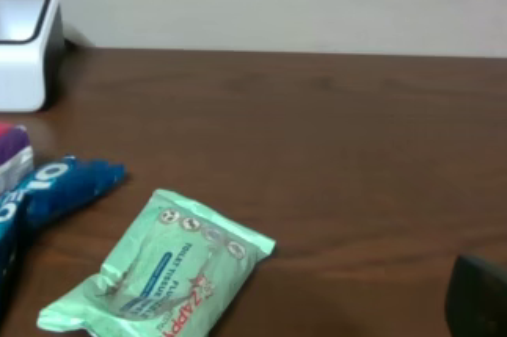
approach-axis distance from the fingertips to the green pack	12.4 centimetres
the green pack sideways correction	Left: 1.5 centimetres
